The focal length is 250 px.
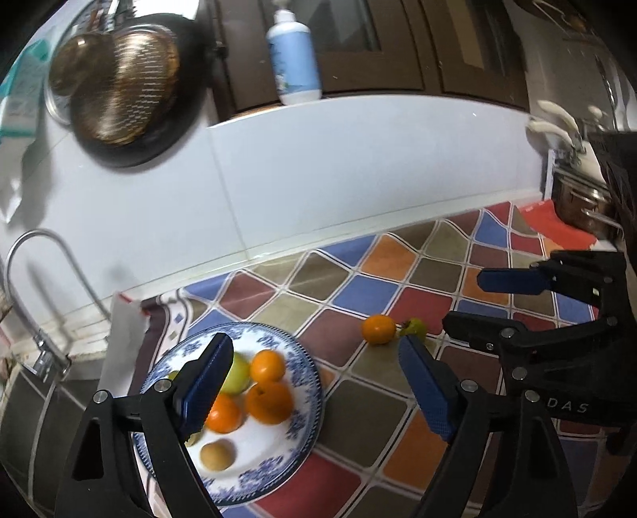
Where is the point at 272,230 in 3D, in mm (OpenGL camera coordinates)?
(-64, 59, -351)

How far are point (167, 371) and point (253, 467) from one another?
0.551 ft

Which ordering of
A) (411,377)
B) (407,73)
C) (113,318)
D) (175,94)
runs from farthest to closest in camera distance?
(407,73), (113,318), (175,94), (411,377)

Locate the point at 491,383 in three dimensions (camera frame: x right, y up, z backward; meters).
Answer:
(0.166, -0.106, -0.170)

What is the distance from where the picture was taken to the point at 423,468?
129mm

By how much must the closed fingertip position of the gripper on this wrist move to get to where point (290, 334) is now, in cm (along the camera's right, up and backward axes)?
(-3.0, -4.1, -15.3)

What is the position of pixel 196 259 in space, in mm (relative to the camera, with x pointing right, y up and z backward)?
(-183, 17, -347)

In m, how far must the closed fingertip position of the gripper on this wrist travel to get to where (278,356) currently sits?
0.116

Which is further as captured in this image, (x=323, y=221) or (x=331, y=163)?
(x=323, y=221)

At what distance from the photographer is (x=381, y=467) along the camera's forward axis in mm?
139

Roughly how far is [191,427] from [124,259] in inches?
14.91

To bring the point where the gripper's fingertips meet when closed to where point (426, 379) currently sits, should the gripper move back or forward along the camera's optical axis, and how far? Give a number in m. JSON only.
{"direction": "back", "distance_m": 0.053}

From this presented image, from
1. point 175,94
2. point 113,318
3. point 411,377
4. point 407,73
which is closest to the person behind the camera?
point 411,377

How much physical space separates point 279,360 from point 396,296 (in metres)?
0.168

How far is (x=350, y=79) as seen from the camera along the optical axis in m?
0.309

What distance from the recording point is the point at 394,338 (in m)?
0.247

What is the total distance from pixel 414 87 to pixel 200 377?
19.77 inches

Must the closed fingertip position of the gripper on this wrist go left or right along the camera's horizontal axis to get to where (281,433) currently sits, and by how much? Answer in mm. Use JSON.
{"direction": "left", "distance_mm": 29}

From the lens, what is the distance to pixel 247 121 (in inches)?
10.39

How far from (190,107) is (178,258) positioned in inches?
8.83

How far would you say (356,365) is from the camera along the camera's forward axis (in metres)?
0.230

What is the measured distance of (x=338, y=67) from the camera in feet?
0.972

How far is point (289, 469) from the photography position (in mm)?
140

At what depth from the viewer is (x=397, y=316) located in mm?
273

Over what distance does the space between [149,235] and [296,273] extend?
237 millimetres

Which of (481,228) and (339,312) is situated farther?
(481,228)

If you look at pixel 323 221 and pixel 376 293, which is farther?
pixel 323 221
